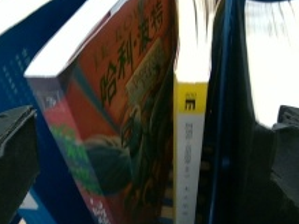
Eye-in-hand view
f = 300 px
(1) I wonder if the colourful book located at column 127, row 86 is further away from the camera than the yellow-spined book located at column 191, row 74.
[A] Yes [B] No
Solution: A
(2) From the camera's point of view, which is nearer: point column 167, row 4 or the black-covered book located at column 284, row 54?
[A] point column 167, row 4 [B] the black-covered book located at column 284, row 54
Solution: B
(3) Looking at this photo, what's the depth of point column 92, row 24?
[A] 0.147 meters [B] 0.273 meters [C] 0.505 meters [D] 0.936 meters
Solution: A
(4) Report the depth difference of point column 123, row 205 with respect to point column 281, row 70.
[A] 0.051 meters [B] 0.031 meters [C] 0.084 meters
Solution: A
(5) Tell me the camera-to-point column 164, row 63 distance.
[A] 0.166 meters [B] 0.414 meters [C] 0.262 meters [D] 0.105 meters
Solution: C
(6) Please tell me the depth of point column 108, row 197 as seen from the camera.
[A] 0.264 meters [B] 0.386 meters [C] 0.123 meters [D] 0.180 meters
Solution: D
